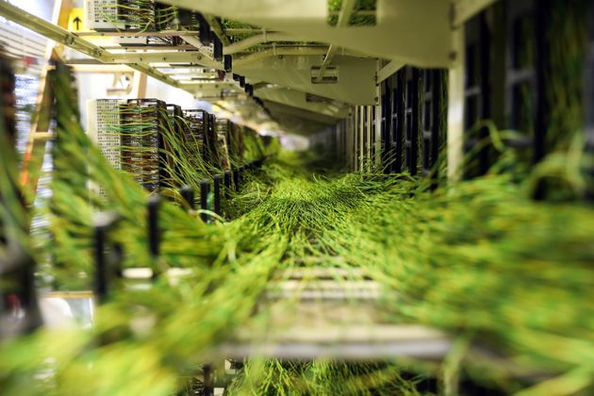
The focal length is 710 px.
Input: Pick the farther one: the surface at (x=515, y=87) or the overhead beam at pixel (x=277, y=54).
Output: overhead beam at pixel (x=277, y=54)
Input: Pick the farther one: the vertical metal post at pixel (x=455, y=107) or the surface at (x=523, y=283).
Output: vertical metal post at pixel (x=455, y=107)
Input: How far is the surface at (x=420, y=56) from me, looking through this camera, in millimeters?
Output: 1260
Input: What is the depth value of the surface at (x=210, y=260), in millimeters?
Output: 1198
